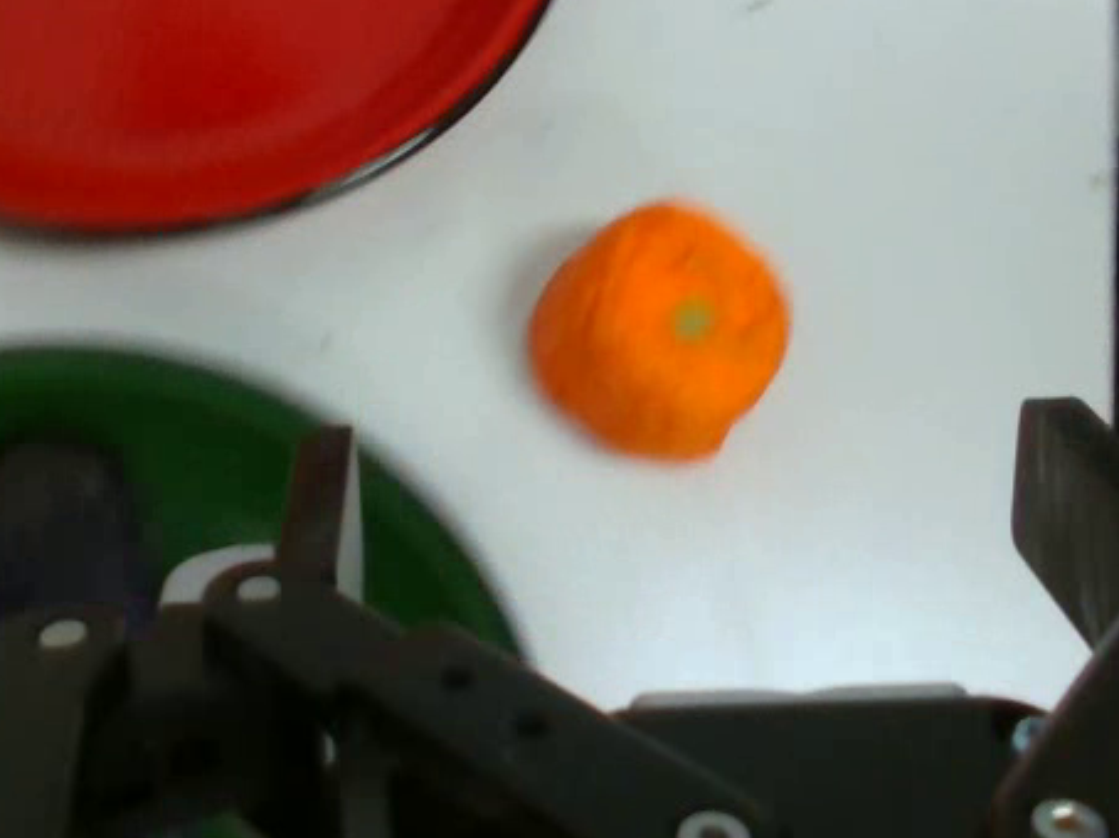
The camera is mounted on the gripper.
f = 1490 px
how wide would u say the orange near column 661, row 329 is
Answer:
0.053 m
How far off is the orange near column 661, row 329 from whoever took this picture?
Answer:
0.336 m
